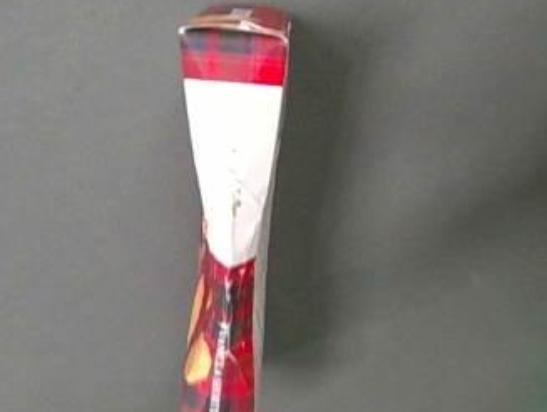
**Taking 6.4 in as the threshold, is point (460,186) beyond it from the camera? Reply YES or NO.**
YES

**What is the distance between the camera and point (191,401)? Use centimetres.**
29.9

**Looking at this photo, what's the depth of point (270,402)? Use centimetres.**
41.7

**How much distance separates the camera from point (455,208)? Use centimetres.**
36.5

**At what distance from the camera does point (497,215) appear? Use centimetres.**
36.4

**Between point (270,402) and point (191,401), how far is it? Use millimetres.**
129

